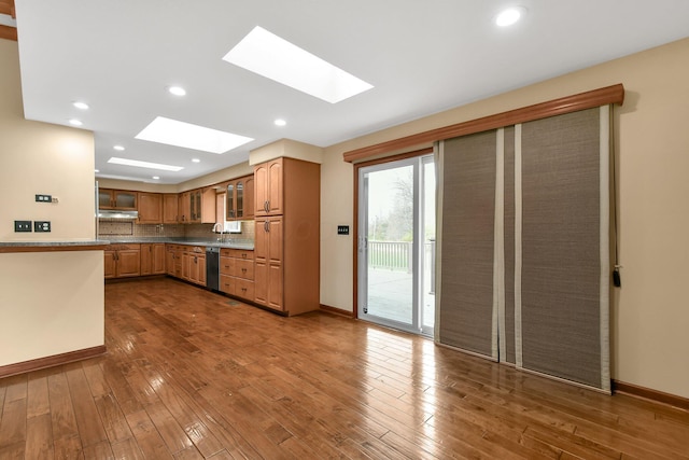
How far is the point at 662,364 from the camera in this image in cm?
210

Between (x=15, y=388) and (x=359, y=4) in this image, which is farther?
(x=15, y=388)

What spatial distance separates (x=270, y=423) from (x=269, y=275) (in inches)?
110

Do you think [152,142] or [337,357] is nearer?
[337,357]

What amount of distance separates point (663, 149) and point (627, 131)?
0.82ft

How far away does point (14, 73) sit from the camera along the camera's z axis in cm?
294

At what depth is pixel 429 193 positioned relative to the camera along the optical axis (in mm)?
3711

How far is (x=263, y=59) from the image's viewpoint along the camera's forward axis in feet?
7.95

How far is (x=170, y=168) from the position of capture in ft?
20.4

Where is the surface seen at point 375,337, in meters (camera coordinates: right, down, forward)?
(0.36, 1.25, 3.46)

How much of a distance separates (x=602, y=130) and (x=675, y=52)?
2.05 ft

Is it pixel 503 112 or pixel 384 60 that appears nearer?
pixel 384 60

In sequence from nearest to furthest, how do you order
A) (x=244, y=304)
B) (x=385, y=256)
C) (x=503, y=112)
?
(x=503, y=112) → (x=385, y=256) → (x=244, y=304)

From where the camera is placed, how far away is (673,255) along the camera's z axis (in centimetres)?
208

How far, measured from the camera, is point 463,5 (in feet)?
5.60

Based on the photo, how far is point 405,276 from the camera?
3822mm

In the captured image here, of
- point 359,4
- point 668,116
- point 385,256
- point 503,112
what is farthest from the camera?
point 385,256

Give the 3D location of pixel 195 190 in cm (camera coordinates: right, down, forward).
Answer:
(-362, -97, 726)

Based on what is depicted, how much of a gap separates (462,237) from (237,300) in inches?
159

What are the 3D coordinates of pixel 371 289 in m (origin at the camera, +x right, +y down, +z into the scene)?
(0.38, 0.83, 4.19)

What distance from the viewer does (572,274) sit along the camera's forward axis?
2398 millimetres

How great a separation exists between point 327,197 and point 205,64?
2.58 metres

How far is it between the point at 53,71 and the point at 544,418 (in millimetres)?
4395
